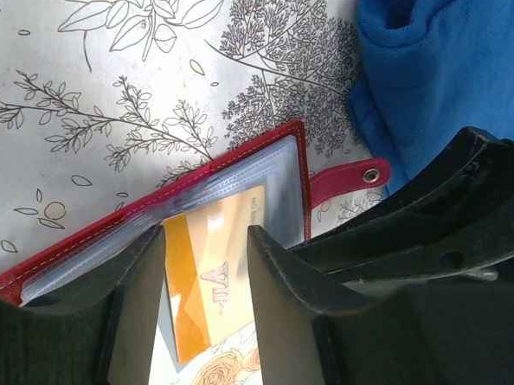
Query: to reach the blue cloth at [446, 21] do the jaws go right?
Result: yes
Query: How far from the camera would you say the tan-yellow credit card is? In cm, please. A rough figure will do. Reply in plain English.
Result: From where the picture was taken, the tan-yellow credit card is about 17 cm away.
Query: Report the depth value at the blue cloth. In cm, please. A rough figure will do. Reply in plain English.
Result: The depth of the blue cloth is 18 cm.
